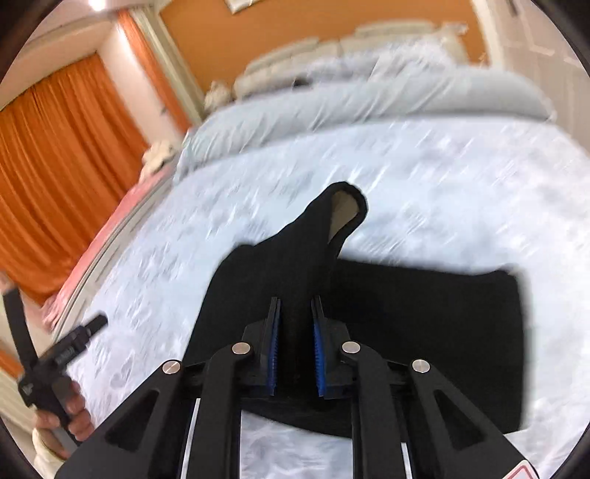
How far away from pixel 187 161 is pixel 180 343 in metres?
1.02

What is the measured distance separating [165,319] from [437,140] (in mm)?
722

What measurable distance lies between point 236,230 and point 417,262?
35.5cm

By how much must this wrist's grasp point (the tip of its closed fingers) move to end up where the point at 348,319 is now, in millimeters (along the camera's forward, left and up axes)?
(91, -51, -36)

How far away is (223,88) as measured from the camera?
5.585ft

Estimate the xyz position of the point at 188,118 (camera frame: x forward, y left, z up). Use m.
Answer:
(1.645, 0.966, 1.165)

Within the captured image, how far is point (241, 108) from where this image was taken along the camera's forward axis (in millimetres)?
972

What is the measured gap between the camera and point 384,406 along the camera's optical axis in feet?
0.16

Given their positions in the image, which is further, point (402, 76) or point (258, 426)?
point (402, 76)

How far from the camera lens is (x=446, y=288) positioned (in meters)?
0.20

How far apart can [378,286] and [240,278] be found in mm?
187

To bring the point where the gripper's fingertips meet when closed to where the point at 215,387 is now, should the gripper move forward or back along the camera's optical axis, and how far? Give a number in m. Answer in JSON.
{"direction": "back", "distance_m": 0.073}

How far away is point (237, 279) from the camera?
1.045 feet

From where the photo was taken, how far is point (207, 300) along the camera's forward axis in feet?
1.06

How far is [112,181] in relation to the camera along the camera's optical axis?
1.65 metres

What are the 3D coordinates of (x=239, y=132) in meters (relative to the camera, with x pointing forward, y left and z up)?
(0.907, 0.256, 0.517)

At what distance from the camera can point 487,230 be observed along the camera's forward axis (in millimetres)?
238

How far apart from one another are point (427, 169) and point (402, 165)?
0.06 meters

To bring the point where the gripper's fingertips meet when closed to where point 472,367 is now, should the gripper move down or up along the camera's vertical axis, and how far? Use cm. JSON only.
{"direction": "down", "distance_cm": 7.0}

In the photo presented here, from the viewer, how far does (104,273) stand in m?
1.18

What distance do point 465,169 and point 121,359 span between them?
785mm

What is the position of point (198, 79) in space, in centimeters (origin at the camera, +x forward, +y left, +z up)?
(172.2, 100.8, 173.4)

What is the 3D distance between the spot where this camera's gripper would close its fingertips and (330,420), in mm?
128

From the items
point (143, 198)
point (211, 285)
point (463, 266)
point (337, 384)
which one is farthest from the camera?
point (143, 198)

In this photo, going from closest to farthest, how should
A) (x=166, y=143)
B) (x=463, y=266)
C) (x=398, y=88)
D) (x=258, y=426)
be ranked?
(x=258, y=426)
(x=463, y=266)
(x=398, y=88)
(x=166, y=143)

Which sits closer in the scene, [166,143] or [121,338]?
[121,338]

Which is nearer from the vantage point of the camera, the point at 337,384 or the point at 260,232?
the point at 337,384
